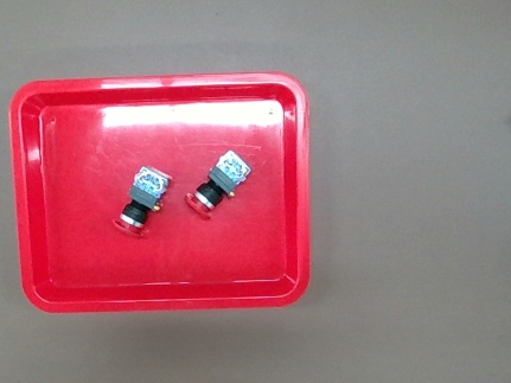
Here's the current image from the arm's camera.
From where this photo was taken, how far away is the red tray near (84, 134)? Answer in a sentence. From the lens, the red tray near (84, 134) is about 54 centimetres away.
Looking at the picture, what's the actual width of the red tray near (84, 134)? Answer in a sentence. The red tray near (84, 134) has a width of 33 centimetres.
